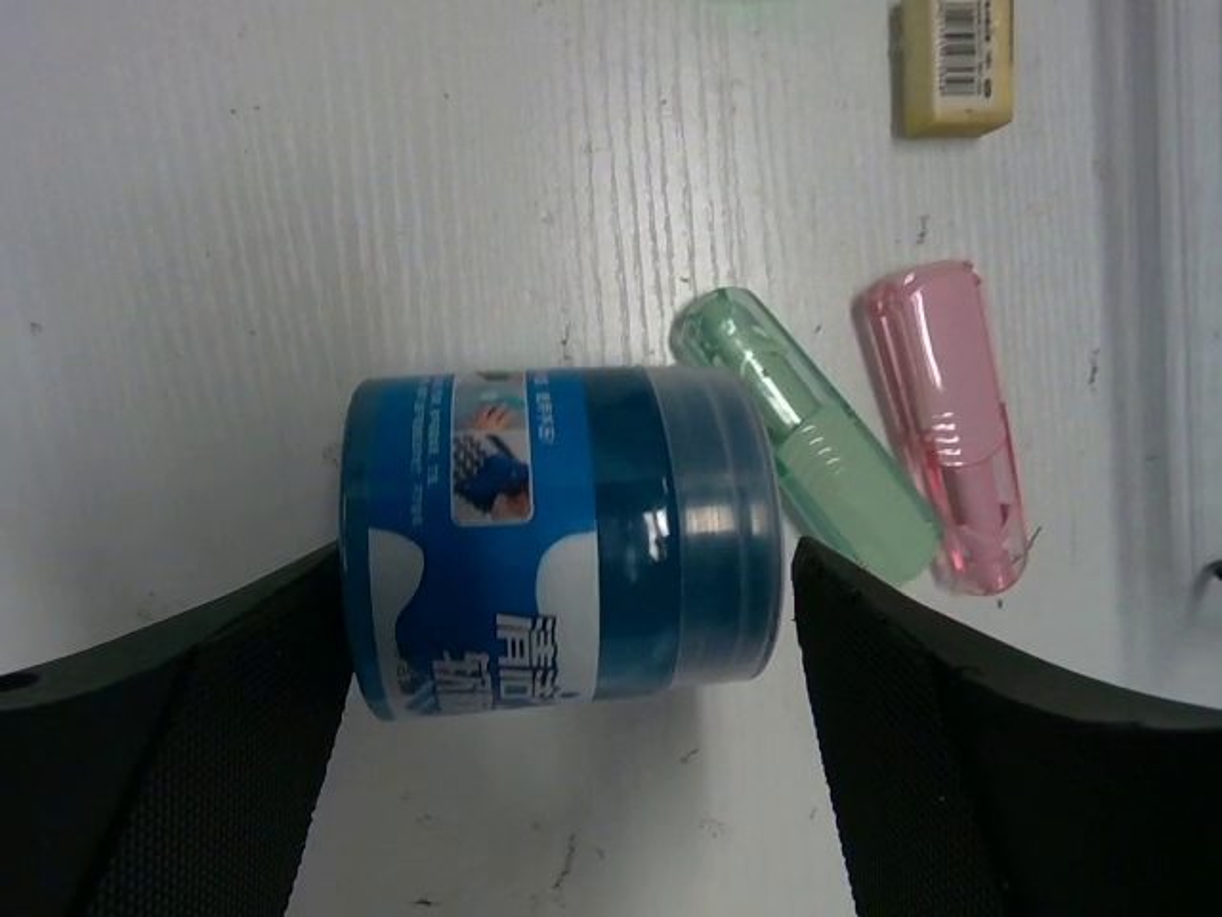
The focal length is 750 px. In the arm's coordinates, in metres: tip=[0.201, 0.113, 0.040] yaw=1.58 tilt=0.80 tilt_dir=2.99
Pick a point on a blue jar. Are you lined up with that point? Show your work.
Blue jar: at (562, 533)
Spot straight below the gripper: (579, 553)
Error right in the picture ≈ -0.007 m
Error up in the picture ≈ 0.011 m
Picture right, in the arm's axes = (cos(yaw), sin(yaw)) = (cos(1.58), sin(1.58)) = (-0.009, 1.000)
Picture up, in the arm's axes = (-sin(yaw), cos(yaw)) = (-1.000, -0.009)
Move = error right × picture right + error up × picture up = -0.007 × (-0.009, 1.000) + 0.011 × (-1.000, -0.009) = (-0.011, -0.007) m
New position = tip + move = (0.201, 0.113) + (-0.011, -0.007) = (0.190, 0.106) m
Distance to move = √((-0.011)² + (-0.007)²) = 0.013 m
Lined up (within 0.02 m)? 0.013 < 0.02, so yes
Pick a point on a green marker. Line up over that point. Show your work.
Green marker: at (850, 495)
Spot straight below the gripper: (579, 553)
Error right in the picture ≈ 0.067 m
Error up in the picture ≈ 0.008 m
Picture right, in the arm's axes = (cos(yaw), sin(yaw)) = (cos(1.58), sin(1.58)) = (-0.009, 1.000)
Picture up, in the arm's axes = (-sin(yaw), cos(yaw)) = (-1.000, -0.009)
Move = error right × picture right + error up × picture up = 0.067 × (-0.009, 1.000) + 0.008 × (-1.000, -0.009) = (-0.009, 0.067) m
New position = tip + move = (0.201, 0.113) + (-0.009, 0.067) = (0.192, 0.180) m
Distance to move = √((-0.009)² + 0.067²) = 0.068 m
Lined up before moving (within 0.02 m)? 0.068 ≥ 0.02, so no
